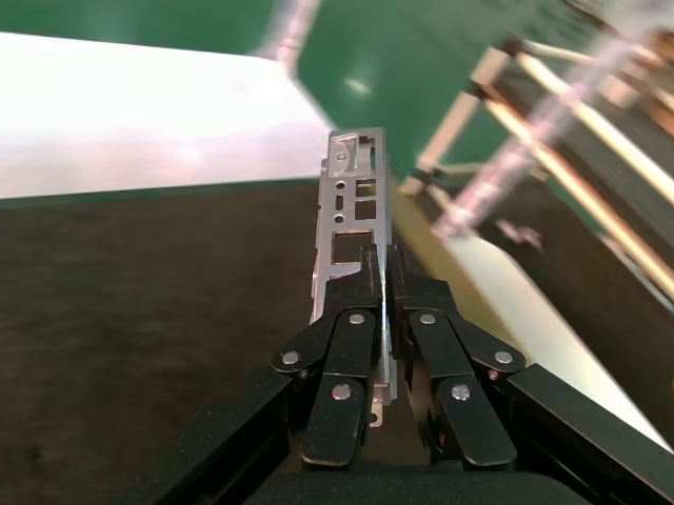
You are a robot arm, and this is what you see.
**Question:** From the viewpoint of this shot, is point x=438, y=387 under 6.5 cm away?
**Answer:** No.

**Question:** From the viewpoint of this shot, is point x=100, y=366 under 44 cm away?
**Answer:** Yes.

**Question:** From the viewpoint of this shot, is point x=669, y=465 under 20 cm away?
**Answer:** Yes.

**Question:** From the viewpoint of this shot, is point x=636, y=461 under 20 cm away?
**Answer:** Yes.

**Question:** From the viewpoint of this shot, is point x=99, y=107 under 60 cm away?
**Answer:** Yes.

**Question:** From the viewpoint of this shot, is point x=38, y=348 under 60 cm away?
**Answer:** Yes.

